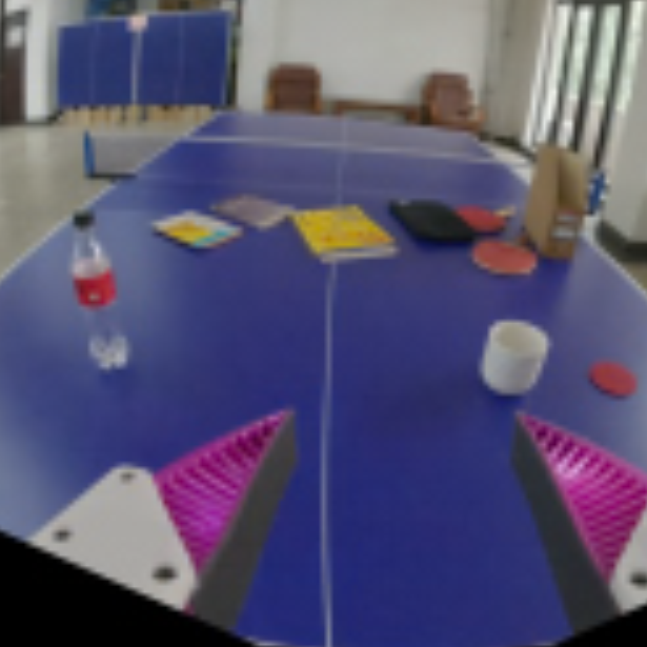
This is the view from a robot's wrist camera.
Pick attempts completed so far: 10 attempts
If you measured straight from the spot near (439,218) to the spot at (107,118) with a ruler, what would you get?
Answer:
About 259.9 in.
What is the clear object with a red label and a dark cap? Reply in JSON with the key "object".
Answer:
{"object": "plastic bottle"}
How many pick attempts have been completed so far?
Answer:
10 pick attempts have been completed so far.
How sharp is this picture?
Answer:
The picture is blurry and low in resolution, so fine details and small print can't be made out.
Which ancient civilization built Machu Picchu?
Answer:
The Inca
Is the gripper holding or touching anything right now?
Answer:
No, the gripper is open and there is nothing between its fingers.
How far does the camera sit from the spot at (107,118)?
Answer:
About 235.6 in.
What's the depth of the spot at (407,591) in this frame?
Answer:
About 16.1 in.
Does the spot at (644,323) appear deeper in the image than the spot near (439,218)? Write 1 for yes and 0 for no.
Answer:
0
